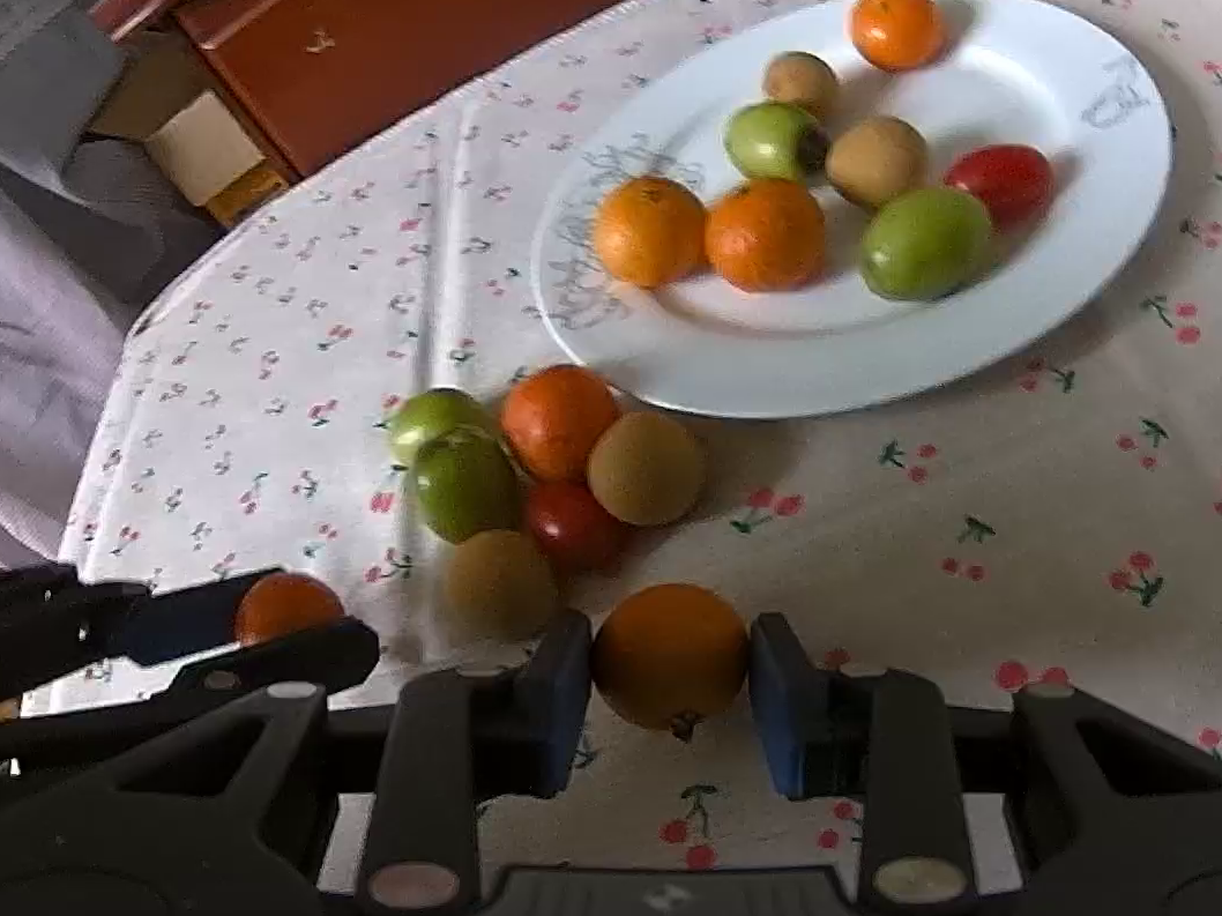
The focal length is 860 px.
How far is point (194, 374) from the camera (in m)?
0.384
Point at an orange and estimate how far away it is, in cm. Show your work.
Location: (648, 229)
Opposite edges: (644, 288), (652, 176)
Size in pixels = √((652 - 644)² + (288 - 176)²) = 112 px
Actual size ≈ 3.3 cm
Depth = focal length · actual size / size in pixels = 860 · 3.3 / 112 = 25.3 cm
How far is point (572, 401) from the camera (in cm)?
21.9
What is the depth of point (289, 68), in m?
0.403
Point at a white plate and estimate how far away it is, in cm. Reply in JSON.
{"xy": [1026, 73], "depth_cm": 25.0}
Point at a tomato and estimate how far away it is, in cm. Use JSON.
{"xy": [1007, 177], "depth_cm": 20.7}
